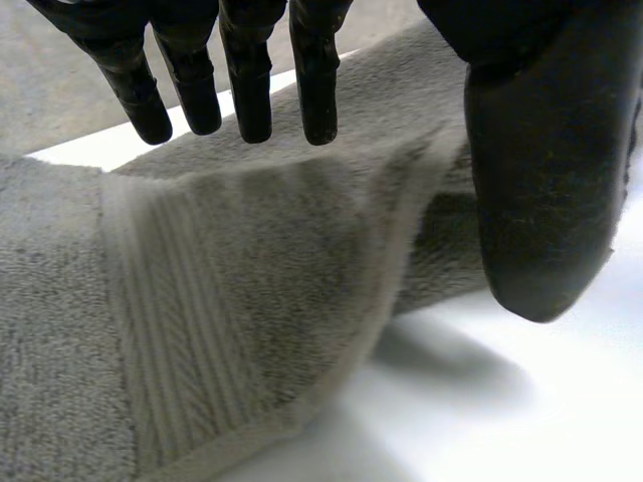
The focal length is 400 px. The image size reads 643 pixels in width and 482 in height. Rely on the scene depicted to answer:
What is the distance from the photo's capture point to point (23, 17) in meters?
0.52

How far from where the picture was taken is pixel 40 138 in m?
0.58

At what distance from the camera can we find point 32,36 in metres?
0.54

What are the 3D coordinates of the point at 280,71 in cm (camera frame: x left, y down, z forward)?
(7.9, -32.9, 74.9)

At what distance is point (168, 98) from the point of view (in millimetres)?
653

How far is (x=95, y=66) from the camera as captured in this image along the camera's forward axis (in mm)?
586

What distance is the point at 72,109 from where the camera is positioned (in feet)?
1.93

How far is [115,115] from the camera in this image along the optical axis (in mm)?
622

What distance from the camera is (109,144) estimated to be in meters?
0.56

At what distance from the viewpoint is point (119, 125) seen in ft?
2.06
